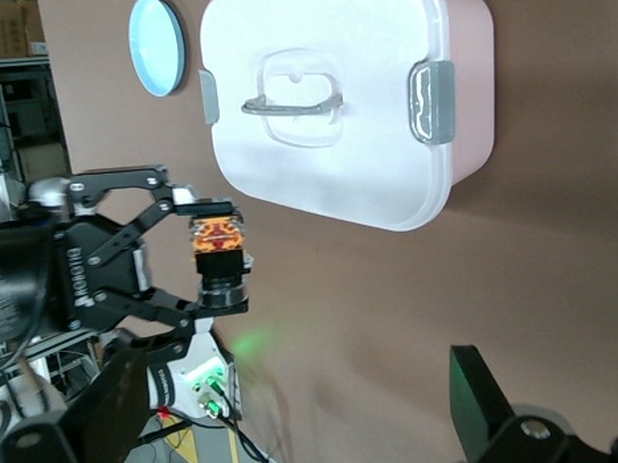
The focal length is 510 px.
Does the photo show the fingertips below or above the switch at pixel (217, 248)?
below
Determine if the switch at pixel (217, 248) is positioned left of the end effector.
yes
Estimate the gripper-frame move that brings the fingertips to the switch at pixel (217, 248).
left: 7.1 cm, then down: 2.1 cm, then forward: 20.7 cm
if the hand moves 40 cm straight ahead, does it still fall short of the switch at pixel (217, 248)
no
